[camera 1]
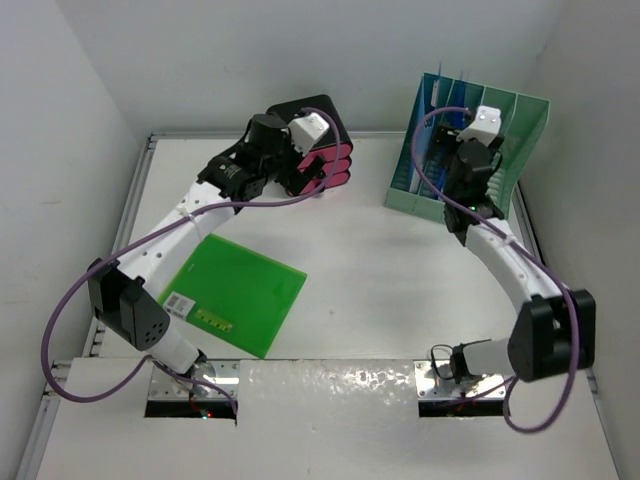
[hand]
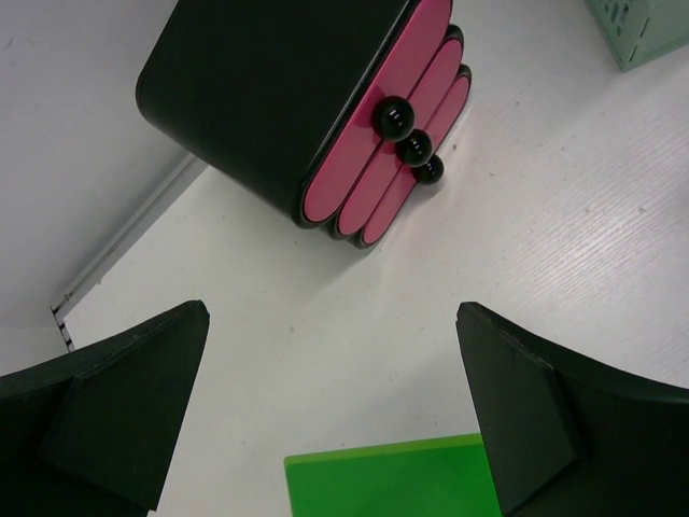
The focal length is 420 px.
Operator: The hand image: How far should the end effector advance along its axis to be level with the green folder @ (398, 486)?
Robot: Roughly 0.008 meters
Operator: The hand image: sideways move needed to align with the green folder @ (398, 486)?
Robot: Right 0.056 meters
